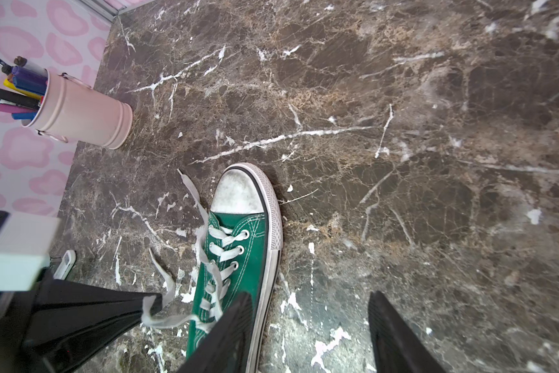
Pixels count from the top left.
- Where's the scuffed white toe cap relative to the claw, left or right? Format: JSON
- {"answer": "left"}
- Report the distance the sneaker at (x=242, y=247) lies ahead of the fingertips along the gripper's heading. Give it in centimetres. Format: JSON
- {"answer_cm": 12}
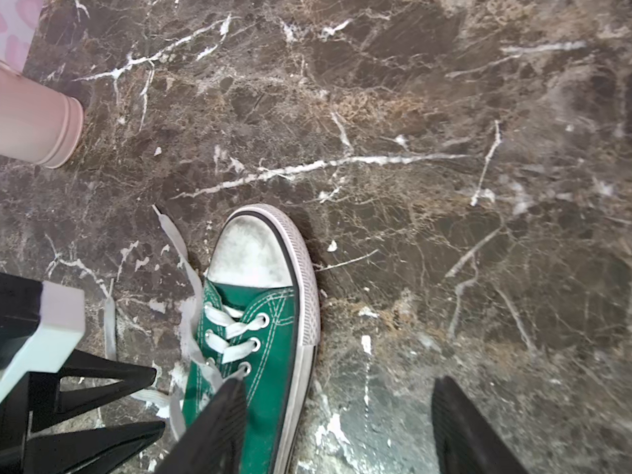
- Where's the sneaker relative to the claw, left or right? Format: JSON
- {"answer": "left"}
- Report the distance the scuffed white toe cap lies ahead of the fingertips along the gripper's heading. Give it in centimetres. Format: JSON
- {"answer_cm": 13}
